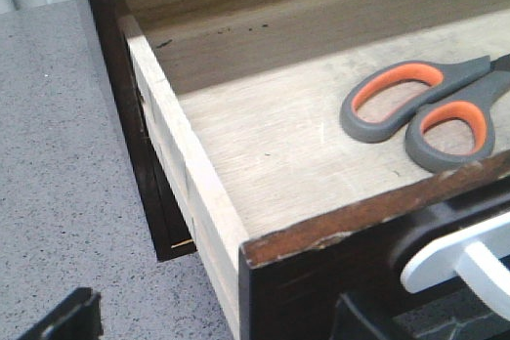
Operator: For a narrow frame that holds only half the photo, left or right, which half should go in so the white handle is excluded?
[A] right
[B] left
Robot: B
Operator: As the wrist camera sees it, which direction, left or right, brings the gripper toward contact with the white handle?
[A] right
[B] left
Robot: A
